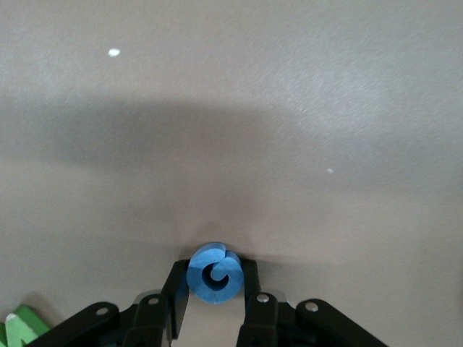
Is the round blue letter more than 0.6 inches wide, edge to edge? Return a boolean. true
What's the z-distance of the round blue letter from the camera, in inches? roughly 5.9 inches
